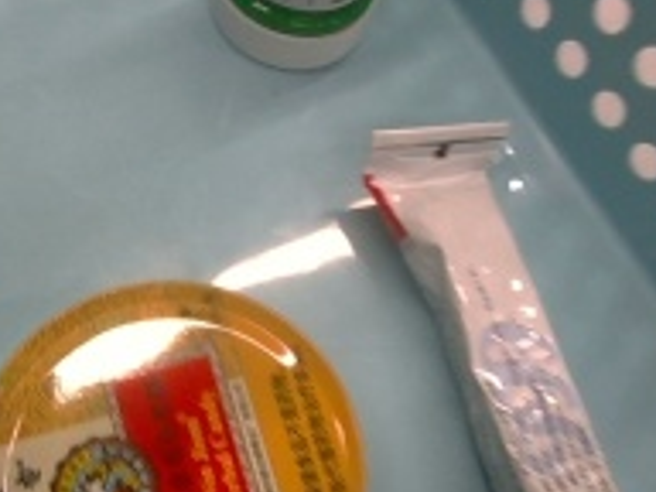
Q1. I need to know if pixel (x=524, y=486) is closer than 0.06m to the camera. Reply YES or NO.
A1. NO.

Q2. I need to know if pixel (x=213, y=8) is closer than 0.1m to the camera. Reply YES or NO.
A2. NO.

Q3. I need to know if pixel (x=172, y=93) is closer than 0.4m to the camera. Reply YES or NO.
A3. YES.

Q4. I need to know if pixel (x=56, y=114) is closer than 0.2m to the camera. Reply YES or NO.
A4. YES.

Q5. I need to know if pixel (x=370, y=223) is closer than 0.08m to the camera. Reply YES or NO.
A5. NO.

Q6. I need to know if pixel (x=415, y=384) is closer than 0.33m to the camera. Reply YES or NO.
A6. YES.

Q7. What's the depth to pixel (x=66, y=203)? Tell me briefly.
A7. Looks like 0.165m.

